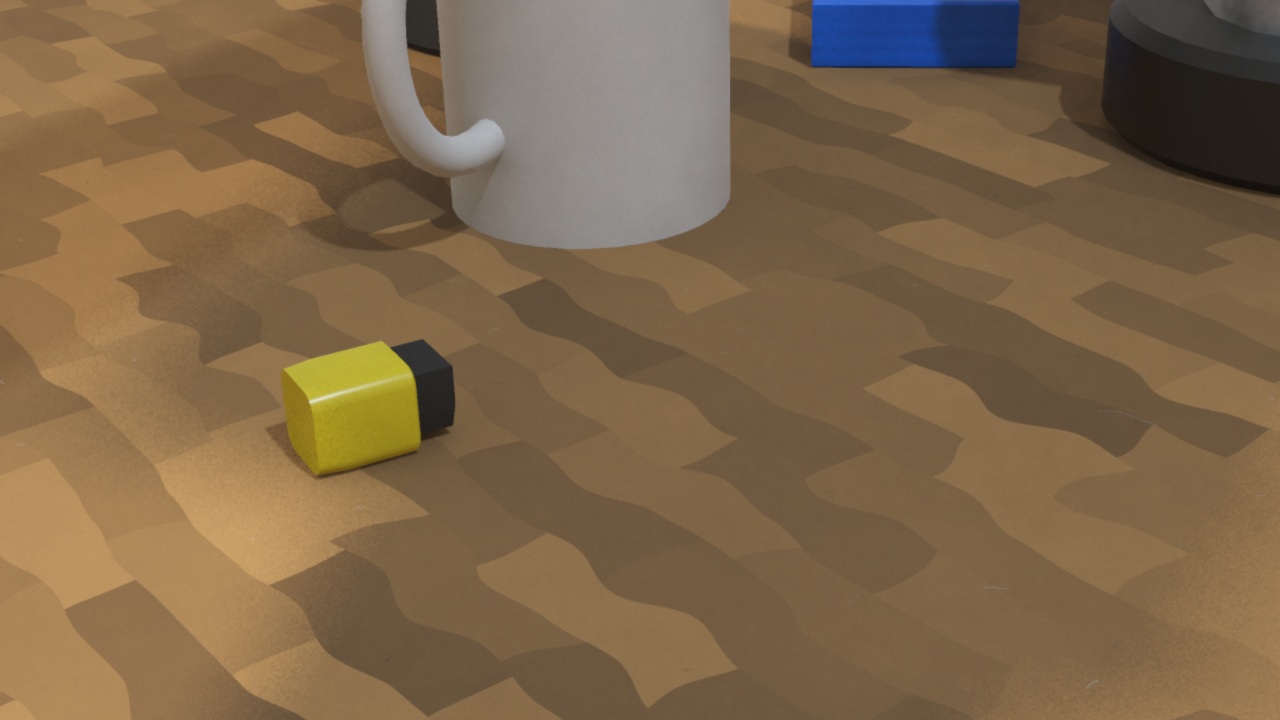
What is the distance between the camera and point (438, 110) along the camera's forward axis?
56.2 centimetres

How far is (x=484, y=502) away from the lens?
0.355 m

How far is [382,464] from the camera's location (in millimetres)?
369

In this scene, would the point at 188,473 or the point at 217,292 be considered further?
the point at 217,292

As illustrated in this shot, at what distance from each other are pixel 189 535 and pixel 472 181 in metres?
0.152

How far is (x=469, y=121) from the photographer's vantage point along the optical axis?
463 mm

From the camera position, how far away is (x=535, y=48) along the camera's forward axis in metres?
0.442

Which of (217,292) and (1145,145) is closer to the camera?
(217,292)

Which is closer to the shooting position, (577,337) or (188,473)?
(188,473)

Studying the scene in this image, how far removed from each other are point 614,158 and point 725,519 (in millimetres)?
135

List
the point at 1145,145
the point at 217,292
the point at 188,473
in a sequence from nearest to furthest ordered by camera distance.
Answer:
the point at 188,473 < the point at 217,292 < the point at 1145,145

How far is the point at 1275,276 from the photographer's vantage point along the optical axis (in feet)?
1.436

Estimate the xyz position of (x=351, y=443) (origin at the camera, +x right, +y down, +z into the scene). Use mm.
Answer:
(-56, 16, 362)

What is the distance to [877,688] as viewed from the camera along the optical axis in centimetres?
29.9

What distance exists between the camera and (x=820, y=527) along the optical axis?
34.3cm

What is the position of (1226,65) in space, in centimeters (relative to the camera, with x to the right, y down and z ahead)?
(15.1, -7.6, 47.6)

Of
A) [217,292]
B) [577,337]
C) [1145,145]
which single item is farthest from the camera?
[1145,145]

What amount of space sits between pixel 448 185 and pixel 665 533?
0.190 metres

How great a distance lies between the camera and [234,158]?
0.529m

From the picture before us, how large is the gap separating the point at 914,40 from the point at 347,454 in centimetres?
28.7

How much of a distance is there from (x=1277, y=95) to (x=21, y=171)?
34.2 cm

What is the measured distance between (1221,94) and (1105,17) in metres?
0.159

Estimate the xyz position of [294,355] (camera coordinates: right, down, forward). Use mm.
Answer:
(-77, -1, 414)
